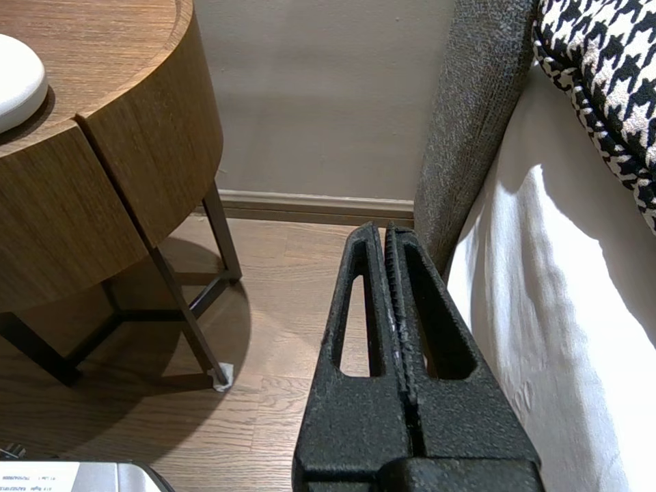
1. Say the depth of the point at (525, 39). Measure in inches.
12.5
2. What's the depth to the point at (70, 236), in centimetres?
34.3
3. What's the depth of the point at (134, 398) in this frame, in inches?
29.4
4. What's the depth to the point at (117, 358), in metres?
0.794
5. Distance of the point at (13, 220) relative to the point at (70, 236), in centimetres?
4.2
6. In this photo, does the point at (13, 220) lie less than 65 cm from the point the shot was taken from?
yes
